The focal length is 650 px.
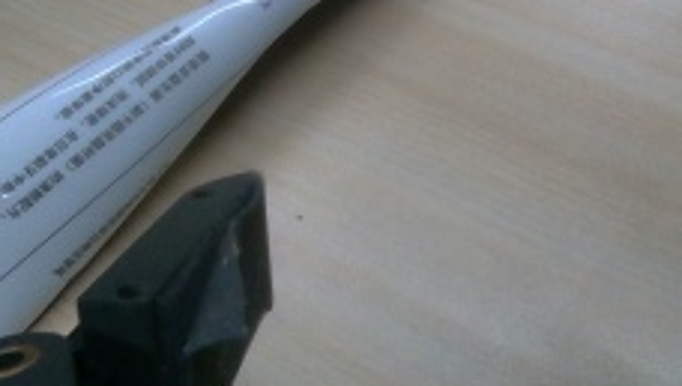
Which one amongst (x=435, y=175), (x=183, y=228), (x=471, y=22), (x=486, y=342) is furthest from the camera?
(x=471, y=22)

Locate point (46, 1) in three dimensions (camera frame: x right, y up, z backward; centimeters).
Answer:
(-8.7, 5.7, -20.4)

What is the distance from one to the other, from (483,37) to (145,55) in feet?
0.283

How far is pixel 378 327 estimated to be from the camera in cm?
14.0

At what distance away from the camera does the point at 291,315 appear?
14.4cm

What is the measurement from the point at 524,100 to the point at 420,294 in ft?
0.191

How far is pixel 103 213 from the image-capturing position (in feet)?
0.480

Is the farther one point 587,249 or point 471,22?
point 471,22

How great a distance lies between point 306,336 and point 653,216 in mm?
82

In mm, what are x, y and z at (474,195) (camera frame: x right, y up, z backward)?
(32, -1, -151)

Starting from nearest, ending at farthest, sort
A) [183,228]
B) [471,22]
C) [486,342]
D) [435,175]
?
[183,228] < [486,342] < [435,175] < [471,22]

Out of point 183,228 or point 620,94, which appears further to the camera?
point 620,94

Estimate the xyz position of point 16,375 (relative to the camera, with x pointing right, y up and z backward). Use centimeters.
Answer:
(-3.0, -1.7, -6.6)

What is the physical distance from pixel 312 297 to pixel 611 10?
0.113 meters

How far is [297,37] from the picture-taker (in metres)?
0.183

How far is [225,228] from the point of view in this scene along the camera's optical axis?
83 mm

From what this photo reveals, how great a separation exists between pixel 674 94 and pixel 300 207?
9.9 centimetres

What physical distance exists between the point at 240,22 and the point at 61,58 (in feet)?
0.232

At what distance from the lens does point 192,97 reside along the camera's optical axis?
0.481 ft

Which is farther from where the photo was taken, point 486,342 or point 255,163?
point 255,163

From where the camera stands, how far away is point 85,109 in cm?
14.0

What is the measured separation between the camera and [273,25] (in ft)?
0.495

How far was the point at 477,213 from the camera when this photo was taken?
0.149 m
